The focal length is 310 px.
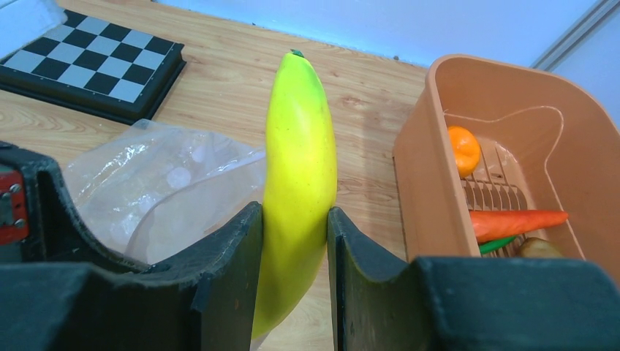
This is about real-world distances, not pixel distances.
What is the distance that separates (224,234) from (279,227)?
0.109 feet

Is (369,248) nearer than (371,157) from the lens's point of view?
Yes

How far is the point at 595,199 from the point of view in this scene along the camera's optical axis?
430 mm

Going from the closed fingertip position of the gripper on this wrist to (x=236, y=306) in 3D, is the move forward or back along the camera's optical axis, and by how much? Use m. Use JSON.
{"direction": "back", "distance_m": 0.054}

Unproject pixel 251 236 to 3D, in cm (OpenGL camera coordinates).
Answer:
(-2.1, -2.3, -11.6)

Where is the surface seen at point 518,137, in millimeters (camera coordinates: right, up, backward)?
(367, 63, -538)

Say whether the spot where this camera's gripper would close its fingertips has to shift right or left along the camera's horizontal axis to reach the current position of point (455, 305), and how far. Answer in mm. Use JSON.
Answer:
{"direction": "right", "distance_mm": 21}

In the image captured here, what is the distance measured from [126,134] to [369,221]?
14.46 inches

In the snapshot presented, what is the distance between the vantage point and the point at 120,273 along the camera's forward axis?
13.9 cm

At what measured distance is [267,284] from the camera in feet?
0.46

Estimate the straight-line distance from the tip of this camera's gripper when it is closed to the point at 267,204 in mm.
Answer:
17

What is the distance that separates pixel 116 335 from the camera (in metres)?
0.04

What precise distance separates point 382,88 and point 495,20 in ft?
0.84

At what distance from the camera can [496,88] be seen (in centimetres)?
47.6

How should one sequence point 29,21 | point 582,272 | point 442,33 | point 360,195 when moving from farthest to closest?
point 442,33, point 360,195, point 29,21, point 582,272

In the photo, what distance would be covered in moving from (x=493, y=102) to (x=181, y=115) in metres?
0.49

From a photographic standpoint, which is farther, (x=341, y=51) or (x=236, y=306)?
(x=341, y=51)

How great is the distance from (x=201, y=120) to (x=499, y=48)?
627 millimetres

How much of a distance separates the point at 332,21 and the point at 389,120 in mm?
243

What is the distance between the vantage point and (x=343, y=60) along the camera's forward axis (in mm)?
637

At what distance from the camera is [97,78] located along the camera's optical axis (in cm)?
44.6

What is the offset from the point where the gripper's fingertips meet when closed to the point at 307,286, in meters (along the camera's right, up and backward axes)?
(0.006, -0.035, 0.003)

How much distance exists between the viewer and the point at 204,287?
0.07 m

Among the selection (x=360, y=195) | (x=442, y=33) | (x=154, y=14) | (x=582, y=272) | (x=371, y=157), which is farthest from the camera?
(x=442, y=33)

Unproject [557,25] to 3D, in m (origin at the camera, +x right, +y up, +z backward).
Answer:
(0.494, 0.291, -0.612)

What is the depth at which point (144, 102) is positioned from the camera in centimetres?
44.3

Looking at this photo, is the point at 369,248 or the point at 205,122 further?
the point at 205,122
